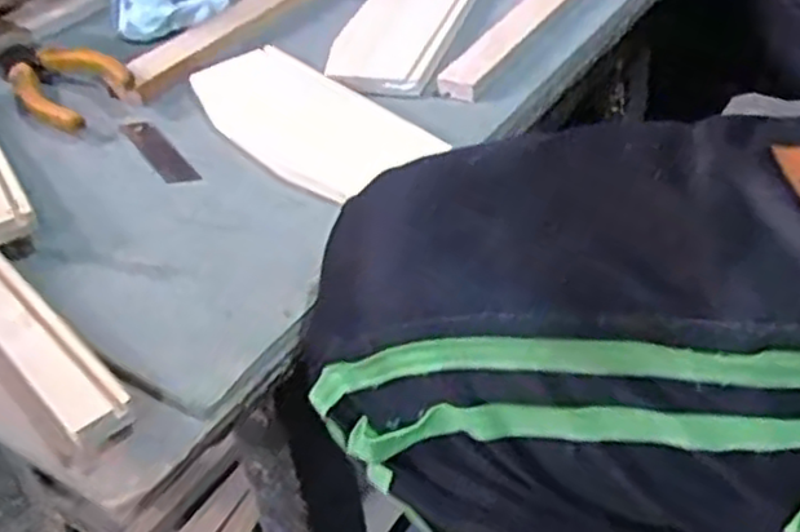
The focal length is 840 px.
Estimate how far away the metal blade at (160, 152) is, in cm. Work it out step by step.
Edge pixels: (131, 122), (186, 182)
True size ≈ 4.6 cm
Apparent size = √((186 − 131)² + (182 − 122)²) = 81 px
Distance from the camera = focal length × true size / apparent size = 840 × 4.6 / 81 = 47.7 cm
